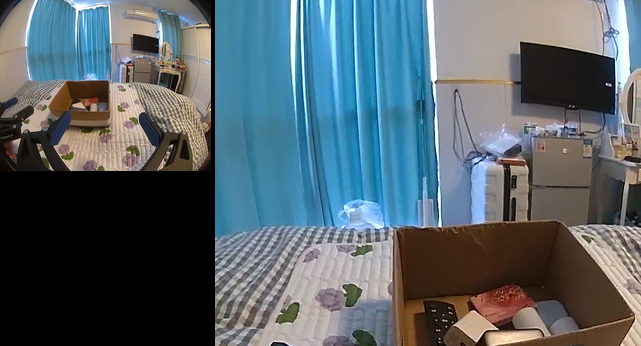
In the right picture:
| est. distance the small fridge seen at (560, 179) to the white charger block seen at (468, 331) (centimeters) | 166 |
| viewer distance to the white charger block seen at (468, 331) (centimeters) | 29 |
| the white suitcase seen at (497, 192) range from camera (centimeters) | 176 |
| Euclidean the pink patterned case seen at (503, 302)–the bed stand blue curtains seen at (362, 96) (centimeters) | 200 |
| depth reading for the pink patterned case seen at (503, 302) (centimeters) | 36 |
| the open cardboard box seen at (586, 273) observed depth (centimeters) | 31 |
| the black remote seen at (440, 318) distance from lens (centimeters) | 34 |
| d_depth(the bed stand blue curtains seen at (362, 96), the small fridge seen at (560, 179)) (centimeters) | 38 |
